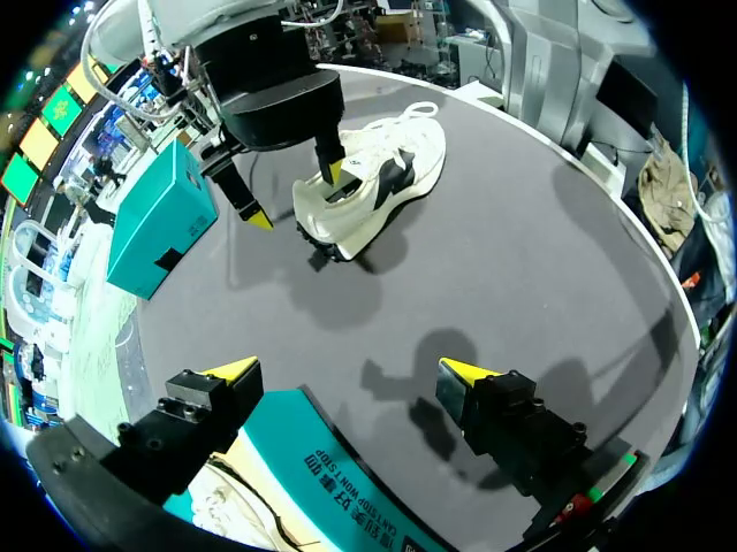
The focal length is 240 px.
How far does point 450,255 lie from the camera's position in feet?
1.000

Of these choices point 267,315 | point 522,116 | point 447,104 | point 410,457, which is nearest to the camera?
point 410,457

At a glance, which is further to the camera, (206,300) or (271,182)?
(271,182)

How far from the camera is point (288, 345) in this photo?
313 millimetres

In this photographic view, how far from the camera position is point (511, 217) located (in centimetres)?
30.2

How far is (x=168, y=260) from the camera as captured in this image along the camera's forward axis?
42.4 centimetres

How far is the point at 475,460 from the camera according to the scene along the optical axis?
0.201 m

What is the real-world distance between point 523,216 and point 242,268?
1.510 feet

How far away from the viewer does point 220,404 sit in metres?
0.064

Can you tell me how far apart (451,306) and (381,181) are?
175 millimetres

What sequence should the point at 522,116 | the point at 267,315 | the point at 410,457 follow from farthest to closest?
1. the point at 522,116
2. the point at 267,315
3. the point at 410,457

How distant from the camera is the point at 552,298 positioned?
0.247 m

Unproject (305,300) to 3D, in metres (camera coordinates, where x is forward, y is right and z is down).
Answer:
(0.332, -0.076, 0.035)

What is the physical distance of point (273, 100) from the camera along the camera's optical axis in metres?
0.092

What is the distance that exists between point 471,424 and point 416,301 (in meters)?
0.225

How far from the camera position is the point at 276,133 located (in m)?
0.106

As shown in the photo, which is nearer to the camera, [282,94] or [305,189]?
[282,94]

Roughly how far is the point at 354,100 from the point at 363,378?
2.071 ft

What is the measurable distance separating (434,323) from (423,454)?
163 mm

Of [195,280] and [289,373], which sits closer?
[289,373]

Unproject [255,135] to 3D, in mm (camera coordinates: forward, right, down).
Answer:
(106, -56, -75)

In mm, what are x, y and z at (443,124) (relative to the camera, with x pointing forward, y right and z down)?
(408, 170, -308)

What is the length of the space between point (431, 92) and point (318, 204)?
492mm
